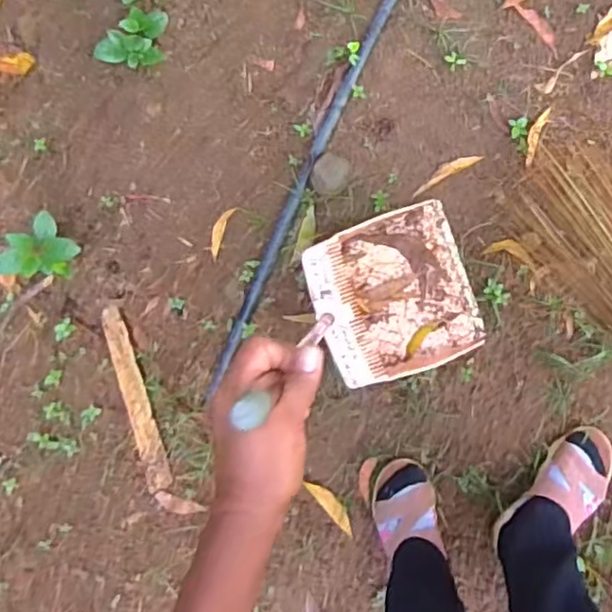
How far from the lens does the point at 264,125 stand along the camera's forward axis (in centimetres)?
114.1

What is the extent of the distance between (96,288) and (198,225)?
0.759 feet

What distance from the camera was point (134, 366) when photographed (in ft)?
4.07

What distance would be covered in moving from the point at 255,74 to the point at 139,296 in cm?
48.8

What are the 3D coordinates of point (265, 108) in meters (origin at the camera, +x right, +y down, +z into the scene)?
(-0.075, -0.376, 1.137)

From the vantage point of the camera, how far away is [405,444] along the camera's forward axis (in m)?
1.08

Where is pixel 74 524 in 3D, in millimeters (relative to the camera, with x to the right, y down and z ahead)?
(-415, 391, 1265)

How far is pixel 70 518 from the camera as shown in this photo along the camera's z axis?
128.5 cm

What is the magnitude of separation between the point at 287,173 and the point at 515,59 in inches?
17.88

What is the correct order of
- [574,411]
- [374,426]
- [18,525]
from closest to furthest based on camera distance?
[574,411], [374,426], [18,525]

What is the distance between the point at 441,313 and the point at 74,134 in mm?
813

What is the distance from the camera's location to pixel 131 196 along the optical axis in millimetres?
1223

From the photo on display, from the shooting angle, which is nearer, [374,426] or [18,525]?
[374,426]

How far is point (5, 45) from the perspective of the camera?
4.688 feet

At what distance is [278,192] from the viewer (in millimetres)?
1100

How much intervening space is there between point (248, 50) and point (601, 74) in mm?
648

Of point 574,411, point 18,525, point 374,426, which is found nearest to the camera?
point 574,411

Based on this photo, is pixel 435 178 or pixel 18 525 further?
pixel 18 525

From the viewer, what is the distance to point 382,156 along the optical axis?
1059mm

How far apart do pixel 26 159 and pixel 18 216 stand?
0.429 feet

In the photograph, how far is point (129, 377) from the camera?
48.55 inches

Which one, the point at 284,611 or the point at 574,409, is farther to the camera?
the point at 284,611

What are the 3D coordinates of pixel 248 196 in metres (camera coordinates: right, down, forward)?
(-0.106, -0.213, 1.176)
